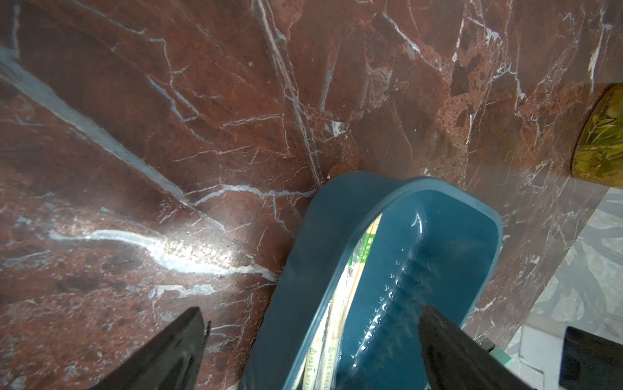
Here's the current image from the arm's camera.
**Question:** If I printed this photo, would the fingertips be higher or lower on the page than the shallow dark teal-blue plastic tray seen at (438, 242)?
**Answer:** Lower

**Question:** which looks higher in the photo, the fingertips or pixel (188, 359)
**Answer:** The fingertips

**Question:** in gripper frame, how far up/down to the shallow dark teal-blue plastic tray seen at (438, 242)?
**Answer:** Down by 4.8 cm

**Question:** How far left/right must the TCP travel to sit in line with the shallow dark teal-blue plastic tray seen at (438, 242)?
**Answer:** Right by 12.5 cm

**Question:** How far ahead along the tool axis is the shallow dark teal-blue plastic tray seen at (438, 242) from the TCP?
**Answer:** 10.8 cm

